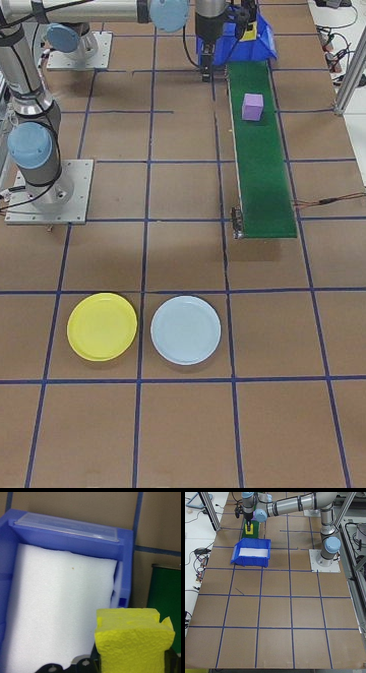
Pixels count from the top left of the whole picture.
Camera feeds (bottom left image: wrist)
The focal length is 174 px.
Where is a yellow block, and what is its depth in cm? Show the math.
Position in the image: (134, 641)
Endpoints: (95, 640), (173, 640)
Size in pixels = 173 - 95 = 78 px
True size ≈ 5.6 cm
Depth = focal length · true size / size in pixels = 174 · 5.6 / 78 = 12.5 cm
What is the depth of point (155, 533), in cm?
34.3
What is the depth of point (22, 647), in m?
0.305
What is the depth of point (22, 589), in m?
0.303
